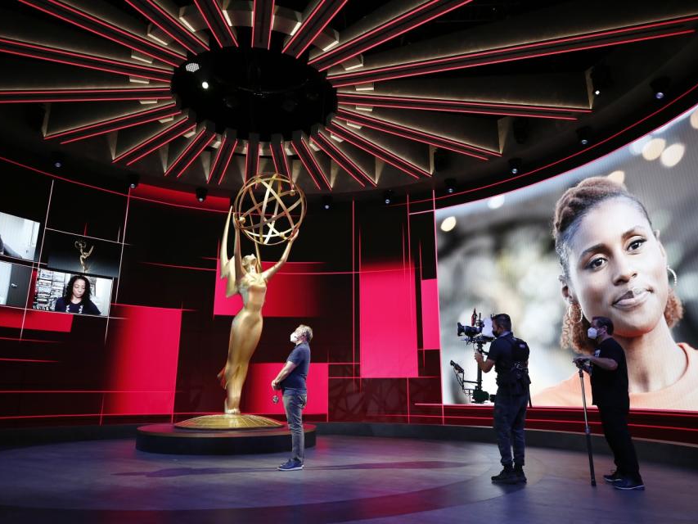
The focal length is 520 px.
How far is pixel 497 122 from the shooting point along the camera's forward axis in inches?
368

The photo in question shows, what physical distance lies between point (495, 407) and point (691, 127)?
15.6ft

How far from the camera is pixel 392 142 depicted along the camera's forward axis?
9.42 metres

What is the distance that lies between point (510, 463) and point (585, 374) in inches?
162

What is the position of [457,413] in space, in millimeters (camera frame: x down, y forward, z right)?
(2881, 9840, 2060)

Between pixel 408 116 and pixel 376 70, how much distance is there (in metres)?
1.81

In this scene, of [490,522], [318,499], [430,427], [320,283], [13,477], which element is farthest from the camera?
[320,283]

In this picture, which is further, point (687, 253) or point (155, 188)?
point (155, 188)

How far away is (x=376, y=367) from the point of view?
10714mm

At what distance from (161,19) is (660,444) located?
25.3 ft

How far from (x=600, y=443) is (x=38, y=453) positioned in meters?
7.56

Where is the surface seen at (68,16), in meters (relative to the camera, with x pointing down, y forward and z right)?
(-2.62, 5.50, -3.01)

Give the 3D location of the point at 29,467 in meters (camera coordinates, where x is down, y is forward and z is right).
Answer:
(2.19, 5.45, -3.39)

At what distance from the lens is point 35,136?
855 cm

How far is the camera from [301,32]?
5.88 meters

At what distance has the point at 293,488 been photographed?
4.41 metres

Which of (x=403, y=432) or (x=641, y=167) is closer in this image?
(x=641, y=167)

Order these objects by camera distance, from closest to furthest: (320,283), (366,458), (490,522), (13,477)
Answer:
1. (490,522)
2. (13,477)
3. (366,458)
4. (320,283)

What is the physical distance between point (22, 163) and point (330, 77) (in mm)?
6102

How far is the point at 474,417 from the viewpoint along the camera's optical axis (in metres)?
9.63

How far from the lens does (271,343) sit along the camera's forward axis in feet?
36.3

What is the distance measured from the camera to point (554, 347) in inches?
333

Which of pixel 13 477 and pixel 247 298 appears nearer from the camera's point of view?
pixel 13 477
